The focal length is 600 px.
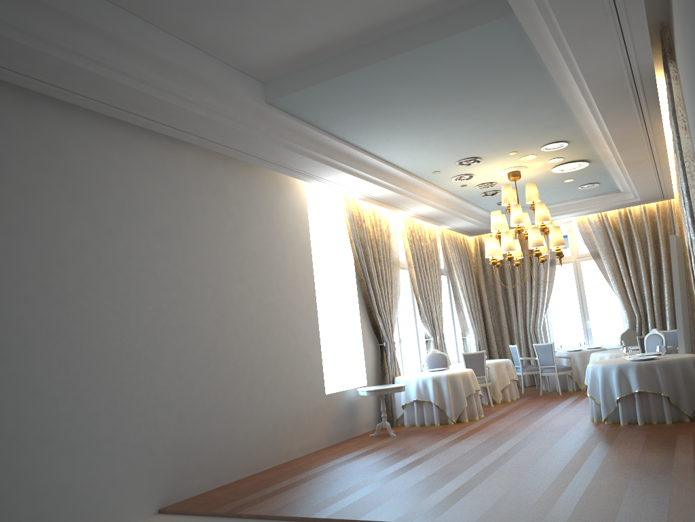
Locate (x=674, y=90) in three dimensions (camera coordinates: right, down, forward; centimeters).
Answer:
(351, -182, 646)

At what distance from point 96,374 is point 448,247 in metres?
10.3

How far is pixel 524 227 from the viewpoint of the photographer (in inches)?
426

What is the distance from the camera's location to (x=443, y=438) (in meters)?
8.74

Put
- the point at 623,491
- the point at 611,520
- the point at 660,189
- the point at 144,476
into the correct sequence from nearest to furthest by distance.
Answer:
1. the point at 611,520
2. the point at 623,491
3. the point at 144,476
4. the point at 660,189

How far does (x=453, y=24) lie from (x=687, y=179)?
10.0 feet

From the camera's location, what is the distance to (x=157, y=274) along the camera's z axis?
6.74 meters

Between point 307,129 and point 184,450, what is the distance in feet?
13.6

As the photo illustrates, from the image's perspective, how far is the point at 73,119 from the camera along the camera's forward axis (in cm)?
610

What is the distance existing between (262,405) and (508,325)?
9.58 meters

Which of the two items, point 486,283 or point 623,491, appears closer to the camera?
point 623,491

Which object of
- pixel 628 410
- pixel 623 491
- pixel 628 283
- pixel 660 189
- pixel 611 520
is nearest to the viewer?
pixel 611 520

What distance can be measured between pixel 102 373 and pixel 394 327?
6.49m

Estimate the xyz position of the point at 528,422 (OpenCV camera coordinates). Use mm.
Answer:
(2831, 2523, 9421)

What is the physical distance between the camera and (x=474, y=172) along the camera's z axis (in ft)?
35.8

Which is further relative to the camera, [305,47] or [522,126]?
[522,126]

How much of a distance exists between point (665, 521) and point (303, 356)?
5.54 metres

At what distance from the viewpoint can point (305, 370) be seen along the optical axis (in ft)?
29.4

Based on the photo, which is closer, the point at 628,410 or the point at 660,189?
the point at 628,410

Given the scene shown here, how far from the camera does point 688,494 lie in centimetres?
483

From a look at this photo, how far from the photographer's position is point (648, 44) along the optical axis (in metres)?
5.90

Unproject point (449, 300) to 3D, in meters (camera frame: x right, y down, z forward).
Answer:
(2.59, 1.01, 15.25)

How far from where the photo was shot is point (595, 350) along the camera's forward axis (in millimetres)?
13368
